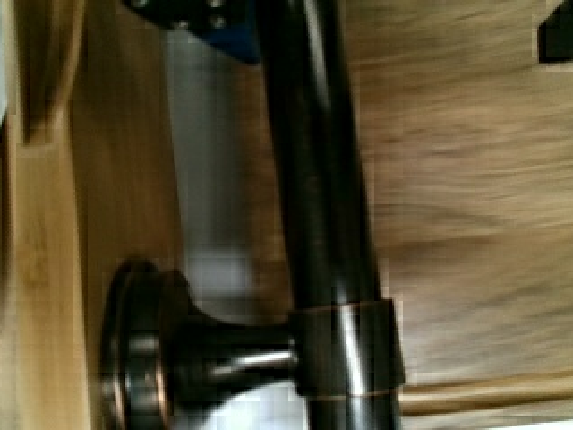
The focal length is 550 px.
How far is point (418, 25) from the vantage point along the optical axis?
21.0 cm

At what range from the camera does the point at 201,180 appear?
0.206 meters

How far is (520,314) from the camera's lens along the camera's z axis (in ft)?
0.637

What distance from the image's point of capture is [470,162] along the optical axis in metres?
0.202

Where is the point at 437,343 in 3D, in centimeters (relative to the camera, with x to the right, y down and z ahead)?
(5.3, 4.5, 19.4)

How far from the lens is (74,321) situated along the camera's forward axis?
118 millimetres

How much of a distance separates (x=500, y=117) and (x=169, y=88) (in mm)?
125

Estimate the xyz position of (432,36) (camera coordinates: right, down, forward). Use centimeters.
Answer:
(5.5, -6.8, 20.9)

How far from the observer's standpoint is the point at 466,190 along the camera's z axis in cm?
20.1

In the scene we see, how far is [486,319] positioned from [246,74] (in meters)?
0.125

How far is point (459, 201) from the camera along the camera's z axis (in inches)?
7.88

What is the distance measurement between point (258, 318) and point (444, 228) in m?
0.074

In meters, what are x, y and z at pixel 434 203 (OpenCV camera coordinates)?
(0.054, -0.004, 0.200)

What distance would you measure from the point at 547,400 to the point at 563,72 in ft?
0.388

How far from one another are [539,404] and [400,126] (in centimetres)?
10.9

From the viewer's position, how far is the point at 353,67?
0.685 feet

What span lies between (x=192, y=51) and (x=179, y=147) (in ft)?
0.126

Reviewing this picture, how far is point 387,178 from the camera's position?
0.665 ft
